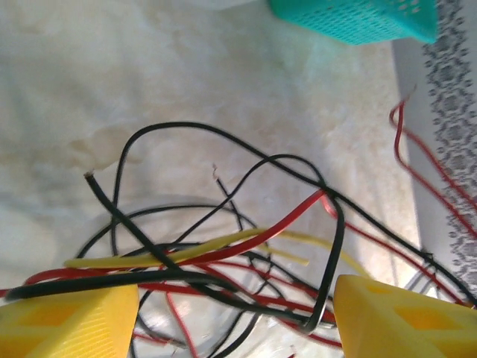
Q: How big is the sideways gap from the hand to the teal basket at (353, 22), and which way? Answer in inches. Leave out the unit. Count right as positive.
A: 5.1
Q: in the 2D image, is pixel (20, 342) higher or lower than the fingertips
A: lower
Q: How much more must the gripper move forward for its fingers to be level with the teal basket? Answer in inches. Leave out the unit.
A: 11.6
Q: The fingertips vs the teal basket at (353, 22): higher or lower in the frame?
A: lower
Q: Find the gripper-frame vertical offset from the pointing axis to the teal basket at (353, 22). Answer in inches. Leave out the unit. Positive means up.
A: 3.5
